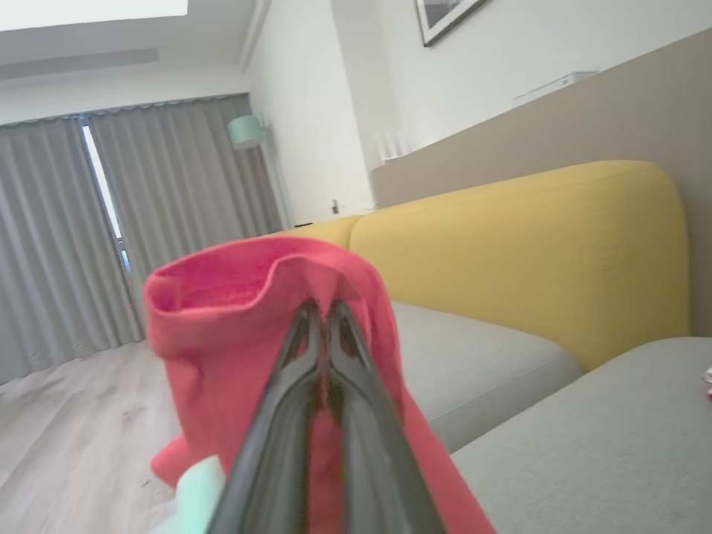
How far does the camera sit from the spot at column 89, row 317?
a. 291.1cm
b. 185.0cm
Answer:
a
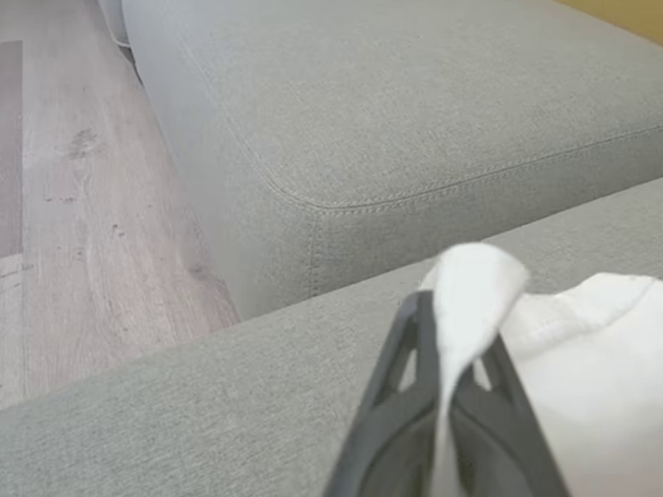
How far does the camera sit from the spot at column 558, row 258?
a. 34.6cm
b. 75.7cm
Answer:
a
